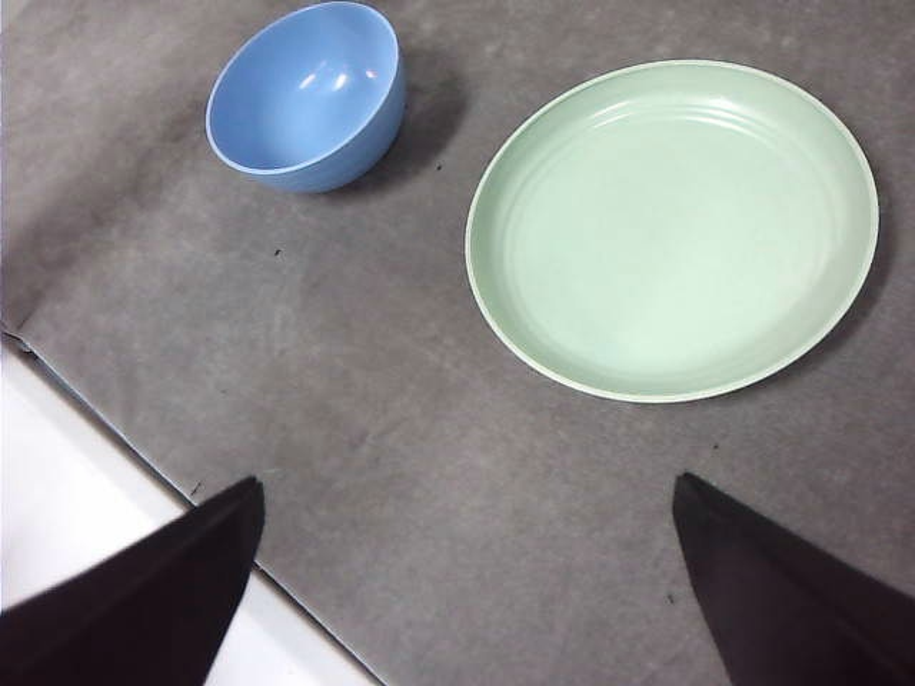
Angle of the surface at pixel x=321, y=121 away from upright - 77 deg
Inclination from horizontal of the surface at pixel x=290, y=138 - 29 deg
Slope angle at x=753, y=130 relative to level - 30 deg
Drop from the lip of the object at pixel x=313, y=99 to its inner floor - 5.0 centimeters
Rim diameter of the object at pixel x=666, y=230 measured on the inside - 18.8 centimeters
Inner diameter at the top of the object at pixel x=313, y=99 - 12.8 centimeters
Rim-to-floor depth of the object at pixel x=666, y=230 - 2.0 centimeters
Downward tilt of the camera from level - 61 deg
